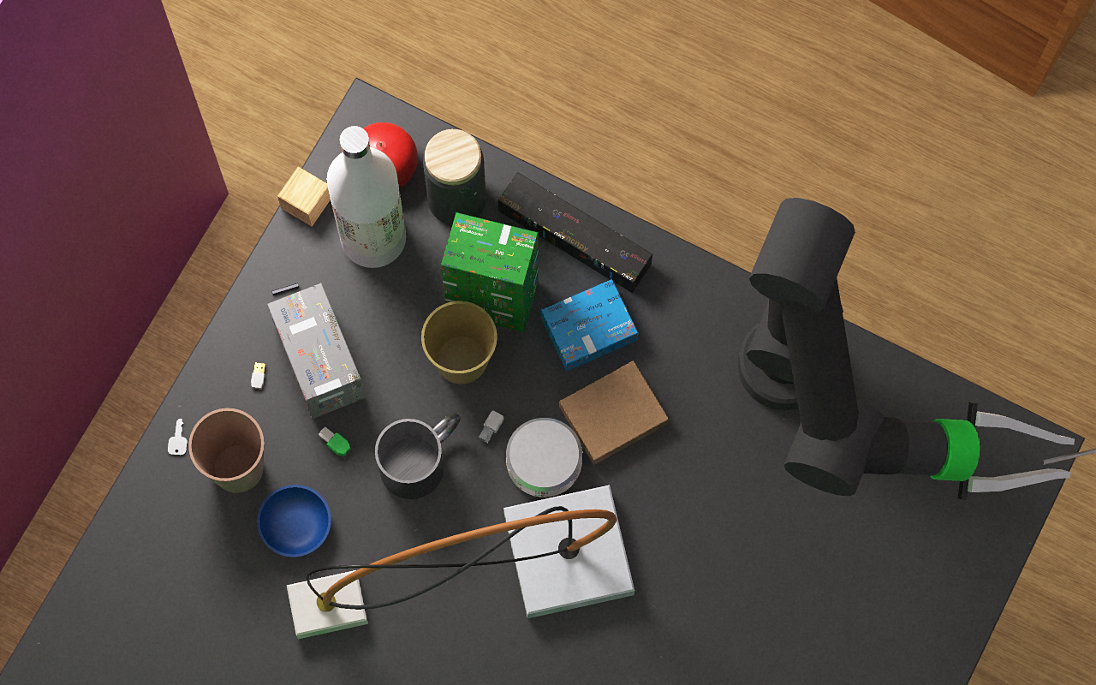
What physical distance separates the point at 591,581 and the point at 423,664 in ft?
0.67

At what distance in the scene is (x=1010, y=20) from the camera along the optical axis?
370.3cm

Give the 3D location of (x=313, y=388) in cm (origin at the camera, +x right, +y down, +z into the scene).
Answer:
(-25.7, 5.0, 265.8)

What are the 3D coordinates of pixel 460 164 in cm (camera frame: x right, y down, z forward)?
(-9.7, -19.6, 266.5)

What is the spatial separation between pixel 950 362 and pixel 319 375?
4.046 ft

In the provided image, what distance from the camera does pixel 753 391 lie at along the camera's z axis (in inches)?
106.83

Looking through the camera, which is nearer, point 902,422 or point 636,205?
point 902,422

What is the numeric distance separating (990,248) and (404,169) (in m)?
1.19

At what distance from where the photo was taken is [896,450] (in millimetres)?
2526

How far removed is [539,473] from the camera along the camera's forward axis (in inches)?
105.28

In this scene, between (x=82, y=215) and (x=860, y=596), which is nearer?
(x=860, y=596)

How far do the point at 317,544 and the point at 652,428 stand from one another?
39.5 cm

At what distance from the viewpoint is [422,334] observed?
2667mm

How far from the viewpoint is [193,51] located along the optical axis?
3.70 metres

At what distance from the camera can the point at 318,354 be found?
2669 mm

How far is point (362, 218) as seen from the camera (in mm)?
2623

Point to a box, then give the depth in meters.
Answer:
(491,269), 2.601 meters

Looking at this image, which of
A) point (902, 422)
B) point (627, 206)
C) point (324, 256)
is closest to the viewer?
point (902, 422)
